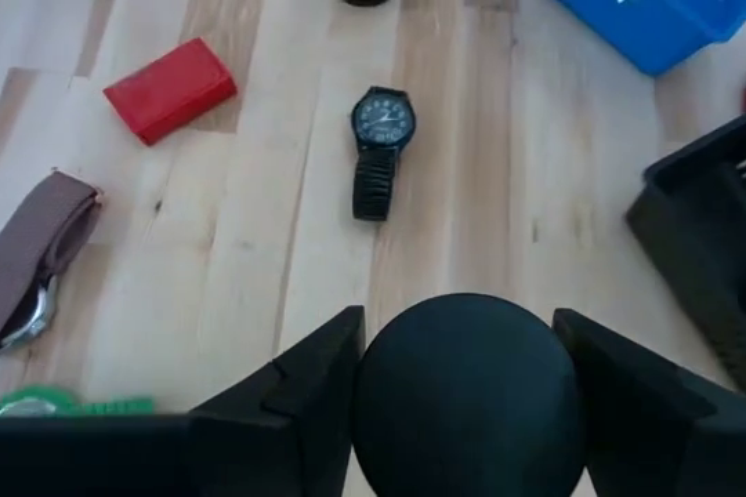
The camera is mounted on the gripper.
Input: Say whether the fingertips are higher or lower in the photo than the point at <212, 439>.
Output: higher
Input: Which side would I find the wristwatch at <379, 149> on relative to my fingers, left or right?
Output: left
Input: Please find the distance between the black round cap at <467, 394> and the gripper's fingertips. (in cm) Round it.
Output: 3
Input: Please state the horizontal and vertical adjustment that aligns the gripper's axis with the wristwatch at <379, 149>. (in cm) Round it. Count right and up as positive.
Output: [-3, 2]
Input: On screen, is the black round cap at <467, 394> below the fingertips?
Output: yes
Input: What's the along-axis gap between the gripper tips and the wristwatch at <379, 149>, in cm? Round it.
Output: 16
